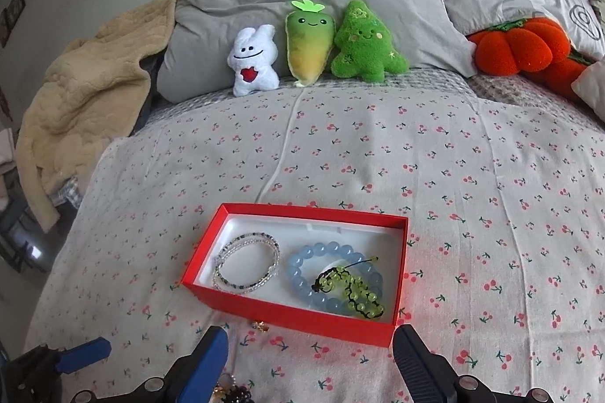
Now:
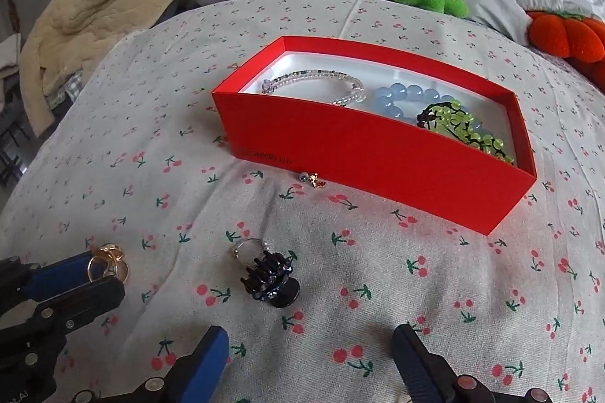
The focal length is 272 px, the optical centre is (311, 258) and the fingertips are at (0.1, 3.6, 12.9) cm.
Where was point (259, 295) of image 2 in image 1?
out of view
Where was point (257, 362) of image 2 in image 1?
out of view
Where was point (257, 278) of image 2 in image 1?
[230, 399]
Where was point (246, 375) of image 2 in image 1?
out of view
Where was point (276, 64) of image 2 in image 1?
[222, 232]
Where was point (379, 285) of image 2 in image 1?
[300, 398]
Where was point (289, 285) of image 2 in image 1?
out of view
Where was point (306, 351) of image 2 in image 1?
out of view
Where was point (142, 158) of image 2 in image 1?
[149, 311]
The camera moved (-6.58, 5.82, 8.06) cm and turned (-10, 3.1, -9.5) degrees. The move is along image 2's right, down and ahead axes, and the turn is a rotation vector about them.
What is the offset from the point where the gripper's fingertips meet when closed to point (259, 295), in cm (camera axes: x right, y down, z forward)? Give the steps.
Same point in image 1: out of view, so can't triangulate
Estimated depth ≈ 11.9 cm
Right of the camera = (x - centre x) · depth / focal length = (259 - 311) · 11.9 / 272 = -2.3 cm
Down from the camera = (y - centre y) · depth / focal length = (295 - 258) · 11.9 / 272 = 1.6 cm
Offset = (right, down, depth) - fingertips = (-2.3, 1.6, 11.9) - (0.1, 3.6, 12.9) = (-2.4, -2.0, -1.0) cm
Is that point where the fingertips would close? no
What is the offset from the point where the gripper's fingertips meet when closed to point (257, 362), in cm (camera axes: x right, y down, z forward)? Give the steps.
Same point in image 1: out of view, so can't triangulate
Estimated depth ≈ 11.3 cm
Right of the camera ≈ -2.4 cm
Down from the camera ≈ 4.6 cm
Offset = (right, down, depth) - fingertips = (-2.4, 4.6, 11.3) - (0.1, 3.6, 12.9) = (-2.5, 1.0, -1.6) cm
Is that point where the fingertips would close? maybe
